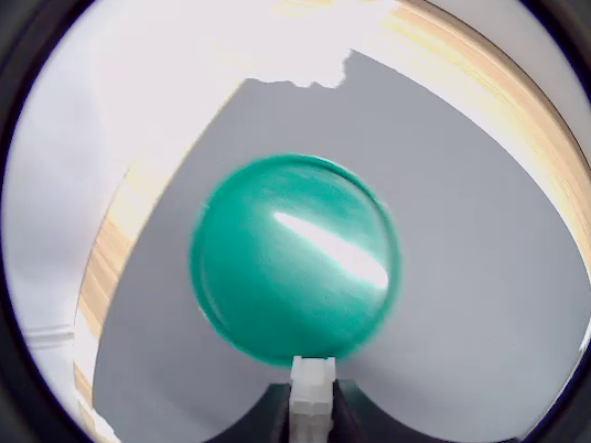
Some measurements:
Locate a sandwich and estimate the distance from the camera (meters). No sandwich in view
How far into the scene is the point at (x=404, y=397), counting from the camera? 0.111 meters
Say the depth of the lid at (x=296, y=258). 0.124 meters
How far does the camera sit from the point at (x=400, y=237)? 0.124 meters
